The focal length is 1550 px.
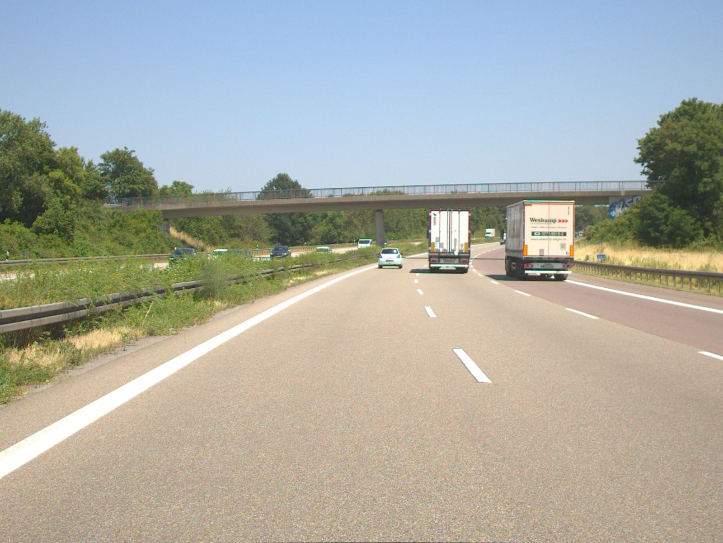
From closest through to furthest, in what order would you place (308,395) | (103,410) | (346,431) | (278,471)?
(278,471), (346,431), (103,410), (308,395)

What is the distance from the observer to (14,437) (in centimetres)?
1254

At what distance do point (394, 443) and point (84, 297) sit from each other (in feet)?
44.2

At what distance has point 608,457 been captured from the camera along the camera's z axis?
11713 millimetres

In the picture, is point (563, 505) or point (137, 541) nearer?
point (137, 541)

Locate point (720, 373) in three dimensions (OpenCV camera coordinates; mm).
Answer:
(4660, 1308, 20059)

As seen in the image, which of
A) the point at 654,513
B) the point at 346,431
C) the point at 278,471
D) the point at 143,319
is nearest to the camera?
the point at 654,513

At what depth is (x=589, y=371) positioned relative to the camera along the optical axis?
20.0 m

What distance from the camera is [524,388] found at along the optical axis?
17.7m

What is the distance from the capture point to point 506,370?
20.3 meters

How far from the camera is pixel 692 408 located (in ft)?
51.1

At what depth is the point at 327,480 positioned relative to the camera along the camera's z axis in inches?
407

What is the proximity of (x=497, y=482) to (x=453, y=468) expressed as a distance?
2.00 feet

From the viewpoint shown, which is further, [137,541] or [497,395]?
[497,395]

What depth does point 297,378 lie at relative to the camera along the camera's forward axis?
18.7 meters

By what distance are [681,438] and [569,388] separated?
4174 millimetres

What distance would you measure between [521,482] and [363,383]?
7.61 m

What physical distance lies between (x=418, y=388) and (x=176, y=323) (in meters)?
12.8

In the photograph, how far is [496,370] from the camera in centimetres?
2036

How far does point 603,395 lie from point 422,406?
2652mm

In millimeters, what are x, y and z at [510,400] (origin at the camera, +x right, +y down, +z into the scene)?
(1550, 1330, 16110)

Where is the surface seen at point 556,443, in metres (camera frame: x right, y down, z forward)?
(1.58, 1.38, 12.48)

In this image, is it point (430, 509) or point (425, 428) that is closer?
point (430, 509)
